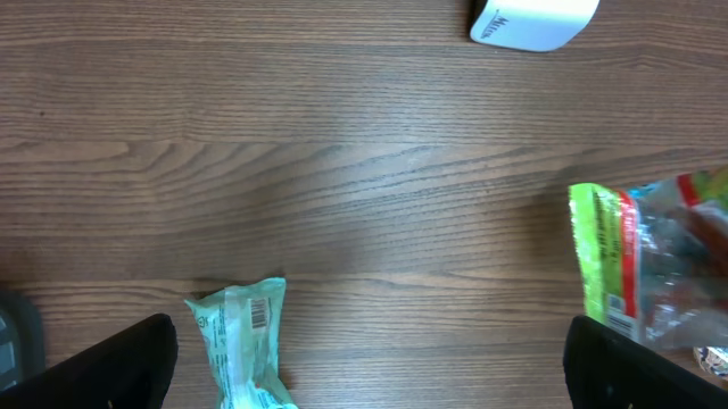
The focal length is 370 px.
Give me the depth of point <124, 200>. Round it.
around 13 inches

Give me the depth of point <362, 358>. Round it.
around 14 inches

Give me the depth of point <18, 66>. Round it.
around 12 inches

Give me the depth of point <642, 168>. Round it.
around 14 inches

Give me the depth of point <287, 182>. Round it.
around 13 inches

